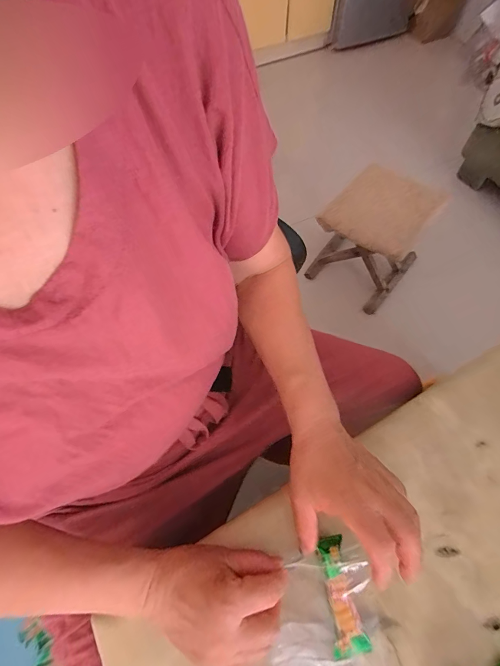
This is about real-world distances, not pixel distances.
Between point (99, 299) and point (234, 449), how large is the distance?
301mm

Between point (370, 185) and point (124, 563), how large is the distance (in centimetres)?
99.4

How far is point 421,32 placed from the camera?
1700mm

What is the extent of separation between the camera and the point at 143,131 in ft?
0.602

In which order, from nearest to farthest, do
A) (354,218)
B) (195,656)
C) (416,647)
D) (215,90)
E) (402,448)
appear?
(215,90)
(195,656)
(416,647)
(402,448)
(354,218)

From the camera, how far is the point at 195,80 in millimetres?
188

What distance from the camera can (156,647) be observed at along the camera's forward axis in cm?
28.9

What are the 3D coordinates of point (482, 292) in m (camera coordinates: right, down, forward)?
(0.904, -0.160, 1.318)

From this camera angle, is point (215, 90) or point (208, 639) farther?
point (208, 639)

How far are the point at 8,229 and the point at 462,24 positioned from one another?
2301 millimetres

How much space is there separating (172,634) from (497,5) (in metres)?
2.371

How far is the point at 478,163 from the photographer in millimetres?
1239

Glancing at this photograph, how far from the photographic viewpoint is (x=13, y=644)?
65.6cm

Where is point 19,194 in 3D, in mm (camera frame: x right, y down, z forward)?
(-112, -67, 164)

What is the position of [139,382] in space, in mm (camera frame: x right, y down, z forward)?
(-84, 37, 257)

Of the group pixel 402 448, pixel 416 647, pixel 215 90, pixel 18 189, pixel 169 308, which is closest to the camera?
pixel 18 189

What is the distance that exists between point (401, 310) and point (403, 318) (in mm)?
37

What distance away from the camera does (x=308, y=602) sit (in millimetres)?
301

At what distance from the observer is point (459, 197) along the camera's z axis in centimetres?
136.4

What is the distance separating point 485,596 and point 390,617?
9.0cm

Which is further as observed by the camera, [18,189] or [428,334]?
[428,334]

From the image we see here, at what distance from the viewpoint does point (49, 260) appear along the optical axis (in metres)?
0.185

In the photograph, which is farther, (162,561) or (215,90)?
(162,561)
